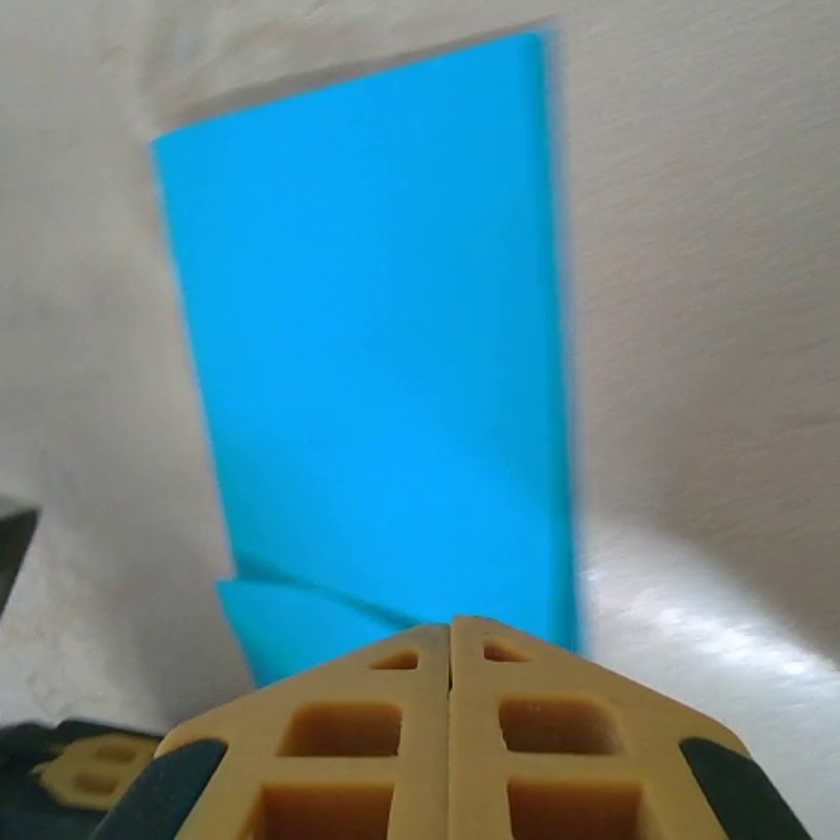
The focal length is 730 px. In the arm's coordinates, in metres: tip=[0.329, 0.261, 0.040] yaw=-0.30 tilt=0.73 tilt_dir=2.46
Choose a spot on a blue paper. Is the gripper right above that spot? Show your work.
Blue paper: pixel (366, 223)
Going straight down, the gripper lands at: (574, 573)
Gap right in the image ≈ -0.044 m
Gap up in the image ≈ 0.053 m
Image right, in the arm's axes = (cos(yaw), sin(yaw)) = (cos(-0.30), sin(-0.30)) = (0.955, -0.296)
Image up, in the arm's axes = (-sin(yaw), cos(yaw)) = (0.296, 0.955)
Move = gap right × image right + gap up × image up = -0.044 × (0.955, -0.296) + 0.053 × (0.296, 0.955) = (-0.026, 0.064) m
Goal = tip + move = (0.329, 0.261) + (-0.026, 0.064) = (0.303, 0.325) m
Distance to move = √((-0.026)² + 0.064²) = 0.069 m
Lined up (within 0.02 m)? 0.069 ≥ 0.02, so no
